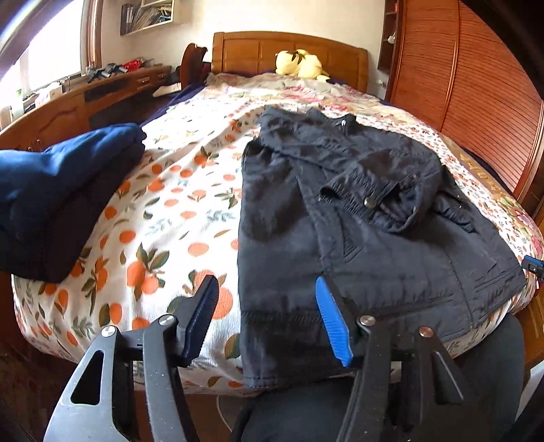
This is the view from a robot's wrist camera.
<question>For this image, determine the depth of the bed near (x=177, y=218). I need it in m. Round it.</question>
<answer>0.22 m</answer>
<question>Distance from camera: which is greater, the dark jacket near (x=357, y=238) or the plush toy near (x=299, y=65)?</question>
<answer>the plush toy</answer>
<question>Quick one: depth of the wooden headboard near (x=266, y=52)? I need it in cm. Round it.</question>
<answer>134 cm</answer>
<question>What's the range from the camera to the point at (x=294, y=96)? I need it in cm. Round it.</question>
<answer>95 cm</answer>
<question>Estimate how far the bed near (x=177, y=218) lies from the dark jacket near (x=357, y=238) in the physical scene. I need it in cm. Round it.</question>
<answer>19 cm</answer>
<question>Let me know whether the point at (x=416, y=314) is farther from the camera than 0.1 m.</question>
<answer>yep</answer>
